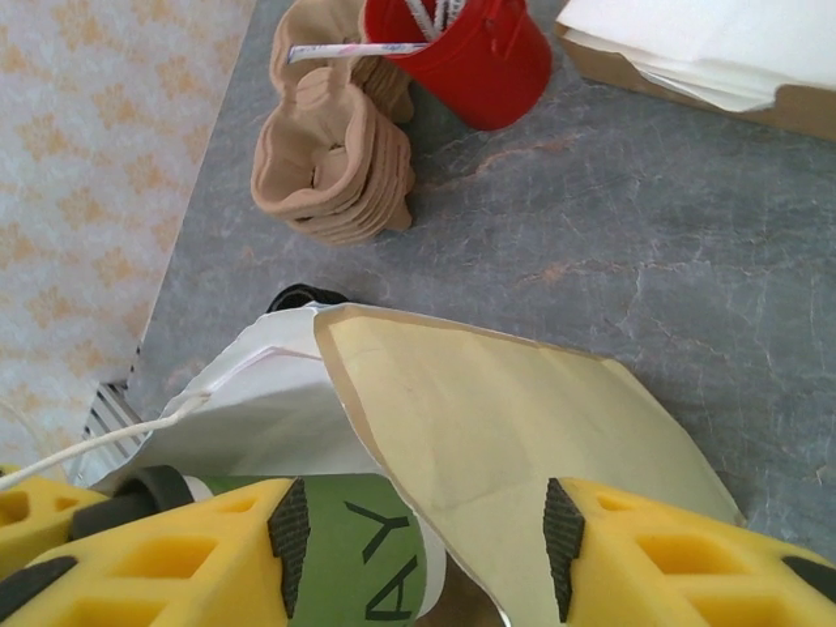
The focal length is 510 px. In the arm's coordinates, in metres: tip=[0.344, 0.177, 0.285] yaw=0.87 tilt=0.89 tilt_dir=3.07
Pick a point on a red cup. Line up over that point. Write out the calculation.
Red cup: pixel (470, 54)
Spot straight below the gripper: (680, 450)
Error right in the image ≈ -0.086 m
Error up in the image ≈ 0.253 m
Image right, in the arm's axes = (cos(yaw), sin(yaw)) = (cos(0.87), sin(0.87)) = (0.645, 0.764)
Image up, in the arm's axes = (-sin(yaw), cos(yaw)) = (-0.764, 0.645)
Move = error right × image right + error up × image up = -0.086 × (0.645, 0.764) + 0.253 × (-0.764, 0.645) = (-0.249, 0.097) m
New position = tip + move = (0.344, 0.177) + (-0.249, 0.097) = (0.095, 0.274) m
Length of the move = √((-0.249)² + 0.097²) = 0.267 m
Lined up before moving (within 0.02 m)? 0.267 ≥ 0.02, so no
